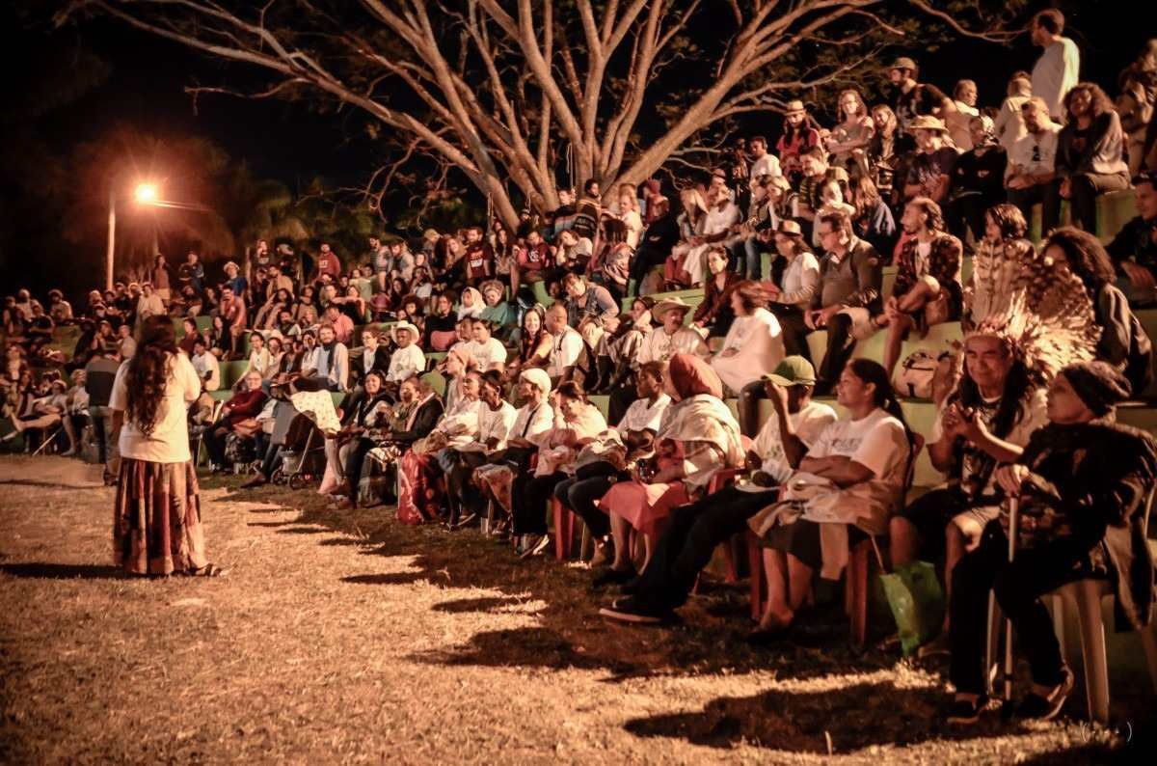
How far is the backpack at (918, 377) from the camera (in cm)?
612.5
